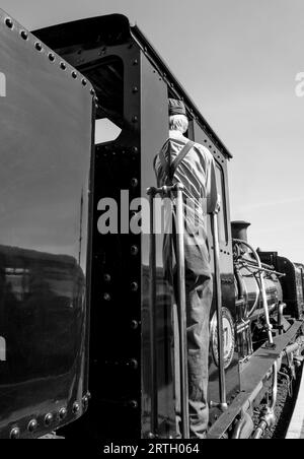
Estimate the true distance between the man standing on locomotive located at 197,248 and the vertical handrail located at 181,316.
[A] 3.4 ft [B] 1.6 ft [C] 0.4 ft [D] 0.8 ft
=> [B] 1.6 ft
Kindly provide the distance between the spot at 11,225 and the spot at 132,135.
[A] 3.3 ft [B] 2.0 ft
=> [A] 3.3 ft
Tell me how far it is between the spot at 55,355 and the spot at 38,129.
[A] 1.2 ft [B] 1.8 ft [C] 2.7 ft
=> [C] 2.7 ft
Relative to the camera, is the man standing on locomotive farther off than the spot at 38,129?
[A] Yes [B] No
=> [A] Yes
Guess how far the vertical handrail located at 181,316 is from the lens.
[A] 4.4 ft [B] 2.3 ft [C] 8.4 ft
=> [C] 8.4 ft
distance camera the spot at 55,355
[A] 4.8 ft [B] 10.3 ft [C] 7.0 ft [D] 3.2 ft
=> [C] 7.0 ft
